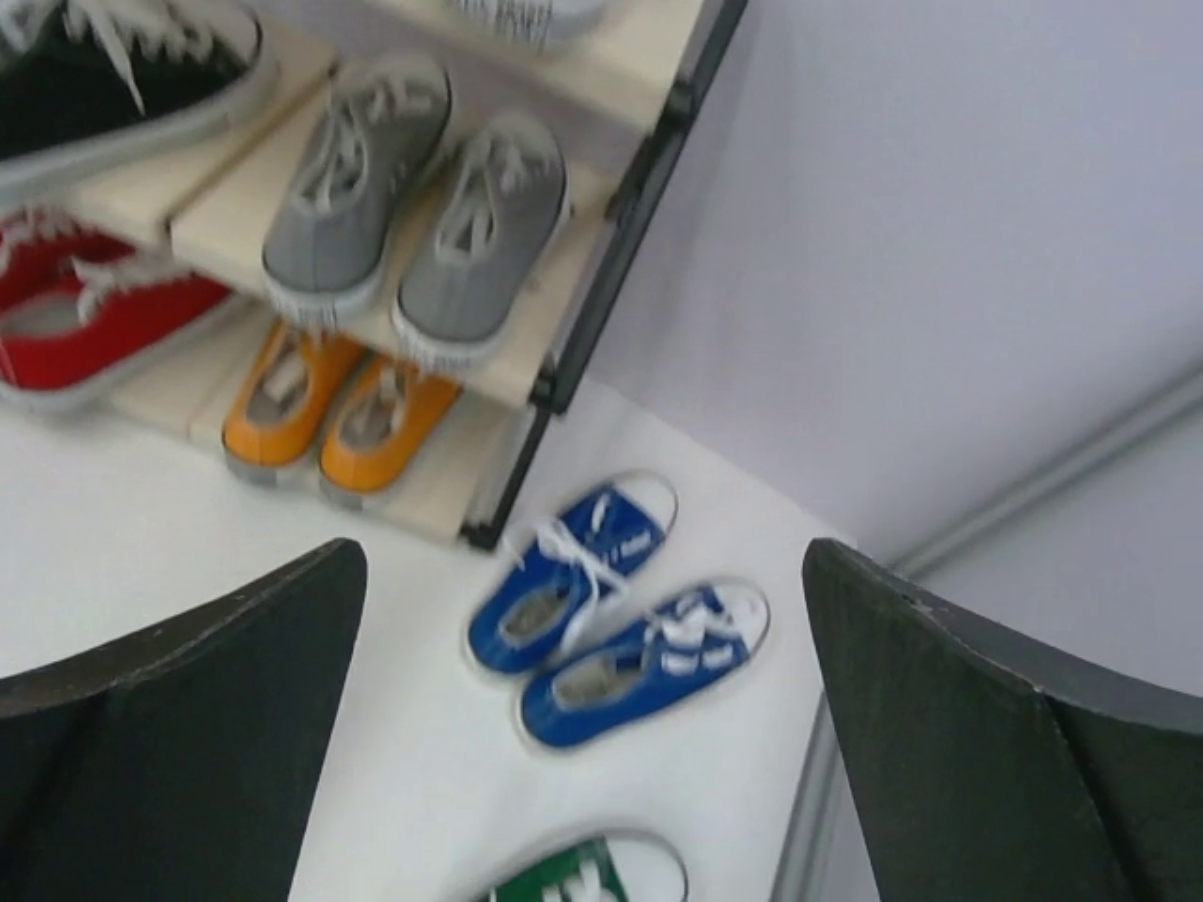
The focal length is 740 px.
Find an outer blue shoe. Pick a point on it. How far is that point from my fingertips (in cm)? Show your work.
Where the fingertips would meet: pixel (582, 557), depth ≈ 14.9 cm
Outer blue shoe: pixel (570, 574), depth ≈ 57.9 cm
Ahead = object depth − fingertip depth = 57.9 − 14.9 = 43.0 cm
Right of the fingertips ≈ -2.1 cm
Down from the fingertips ≈ 7.1 cm
Straight-line distance = √(ahead² + right² + down²) = √(43.0² + (-2.1)² + 7.1²) = 43.6 cm
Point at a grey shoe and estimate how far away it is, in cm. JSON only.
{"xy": [378, 145], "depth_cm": 41.5}
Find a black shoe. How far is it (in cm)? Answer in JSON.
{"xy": [109, 83], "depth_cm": 39.8}
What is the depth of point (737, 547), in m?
0.730
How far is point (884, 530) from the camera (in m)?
0.774
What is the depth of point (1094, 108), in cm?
46.4
